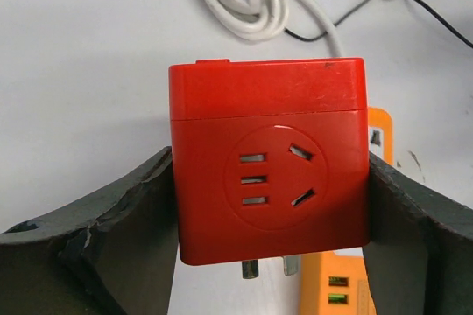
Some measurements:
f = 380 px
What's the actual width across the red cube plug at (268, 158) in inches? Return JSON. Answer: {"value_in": 2.3}
